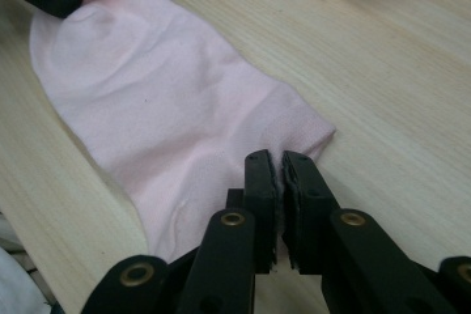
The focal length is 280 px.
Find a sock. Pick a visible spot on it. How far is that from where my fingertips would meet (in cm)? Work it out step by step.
Where the fingertips would meet: pixel (273, 178), depth: about 11.2 cm
Sock: pixel (169, 107), depth: about 12.7 cm
Ahead = object depth - fingertip depth = 12.7 - 11.2 = 1.5 cm
Right of the fingertips: about -4.5 cm
Down from the fingertips: about -3.1 cm
Distance = sqrt(ahead^2 + right^2 + down^2) = sqrt(1.5^2 + (-4.5)^2 + (-3.1)^2) = 5.7 cm
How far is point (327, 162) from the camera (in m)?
0.12
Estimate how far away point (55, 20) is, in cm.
15.6
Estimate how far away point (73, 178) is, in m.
0.13
